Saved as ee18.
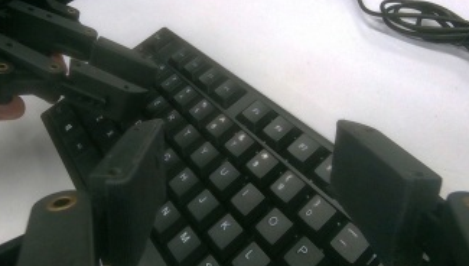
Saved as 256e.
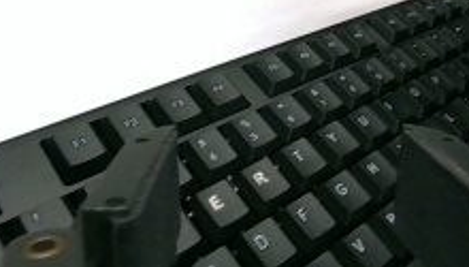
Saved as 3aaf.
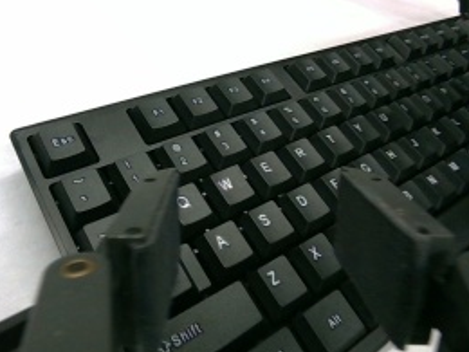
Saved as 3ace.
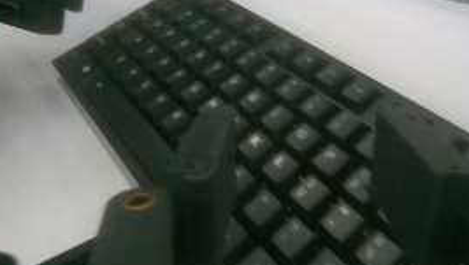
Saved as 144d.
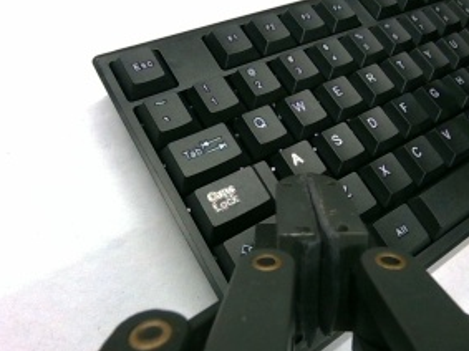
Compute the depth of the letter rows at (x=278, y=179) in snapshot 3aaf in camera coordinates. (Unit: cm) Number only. 15.3
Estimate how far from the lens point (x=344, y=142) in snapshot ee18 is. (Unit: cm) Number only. 9.6
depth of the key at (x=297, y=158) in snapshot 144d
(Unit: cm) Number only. 12.7
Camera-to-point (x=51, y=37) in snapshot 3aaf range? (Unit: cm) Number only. 19.6
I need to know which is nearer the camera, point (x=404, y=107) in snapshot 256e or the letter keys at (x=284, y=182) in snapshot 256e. letter keys at (x=284, y=182) in snapshot 256e
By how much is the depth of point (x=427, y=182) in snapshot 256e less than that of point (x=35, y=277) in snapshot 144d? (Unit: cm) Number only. 3.4
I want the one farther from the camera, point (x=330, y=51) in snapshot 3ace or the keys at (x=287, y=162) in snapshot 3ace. point (x=330, y=51) in snapshot 3ace
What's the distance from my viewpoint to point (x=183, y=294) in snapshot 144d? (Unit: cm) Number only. 12.3
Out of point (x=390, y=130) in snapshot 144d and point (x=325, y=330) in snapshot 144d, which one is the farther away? point (x=390, y=130) in snapshot 144d
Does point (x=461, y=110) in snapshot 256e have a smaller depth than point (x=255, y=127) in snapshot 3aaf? No
